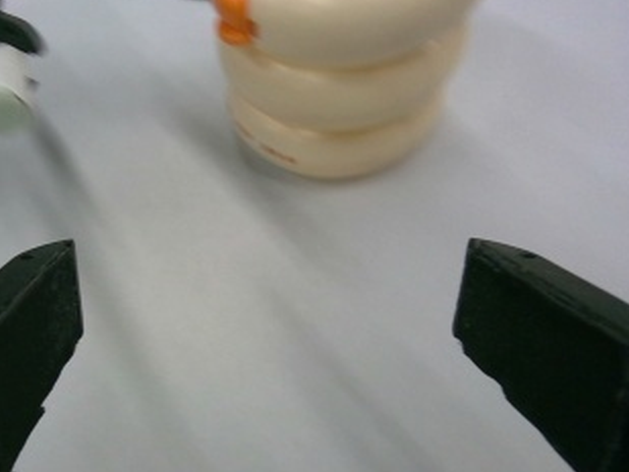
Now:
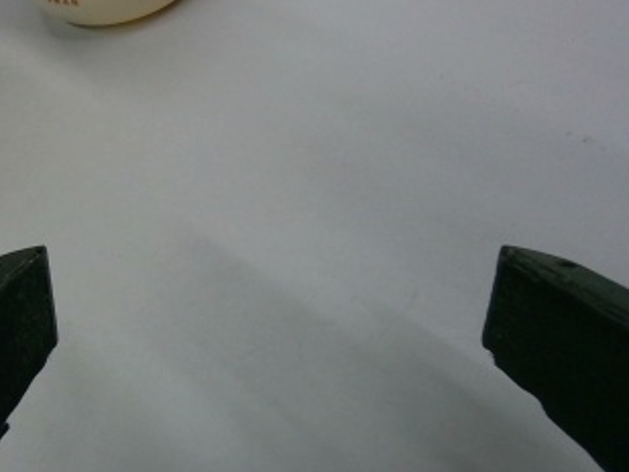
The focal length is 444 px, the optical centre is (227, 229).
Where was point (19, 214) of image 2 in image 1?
[215, 393]
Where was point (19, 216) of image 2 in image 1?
[215, 395]
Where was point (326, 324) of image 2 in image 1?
out of view
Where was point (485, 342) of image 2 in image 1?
on the gripper
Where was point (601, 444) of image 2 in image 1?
on the gripper
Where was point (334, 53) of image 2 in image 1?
hidden
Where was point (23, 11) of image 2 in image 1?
[215, 123]
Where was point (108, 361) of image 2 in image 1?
out of view
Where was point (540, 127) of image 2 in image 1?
out of view
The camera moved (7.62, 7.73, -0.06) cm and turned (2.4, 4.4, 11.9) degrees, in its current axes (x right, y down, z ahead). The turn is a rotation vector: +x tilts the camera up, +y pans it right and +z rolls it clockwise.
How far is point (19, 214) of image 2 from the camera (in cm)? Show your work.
Match in image 1: (215, 393)
Lens distortion: small
Without the rotation = (215, 393) rotated by (-2.4, -4.4, -11.9) degrees = (217, 417)
Shift in y = 417 - 214 = 203 px
Pixels from centre = 417 - 229 = 188 px
Depth = (focal length × move down - pixels from centre × move ahead) / shift = (444 × 7.73 - 188 × (-0.06)) / 203 = (3432.12 - (-11.28)) / 203 = 3443.4 / 203 = 17.0 cm
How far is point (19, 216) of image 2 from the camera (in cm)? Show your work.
Match in image 1: (215, 395)
Lens distortion: small
Without the rotation = (215, 395) rotated by (-2.4, -4.4, -11.9) degrees = (218, 419)
Shift in y = 419 - 216 = 203 px
Pixels from centre = 419 - 229 = 190 px
Depth = (focal length × move down - pixels from centre × move ahead) / shift = (444 × 7.73 - 190 × (-0.06)) / 203 = (3432.12 - (-11.4)) / 203 = 3443.52 / 203 = 17.0 cm
